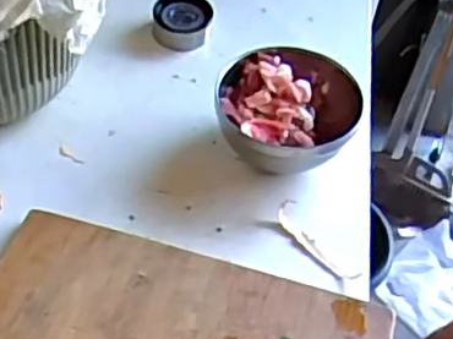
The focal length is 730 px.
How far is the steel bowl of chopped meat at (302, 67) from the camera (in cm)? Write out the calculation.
Edge pixels: (215, 108), (365, 108)
Real size ≈ 14.7 cm
Size in the image = 365 − 215 = 150 px
Distance from the camera = focal length × real size ÷ size in the image = 730 × 14.7 ÷ 150 = 71.5 cm
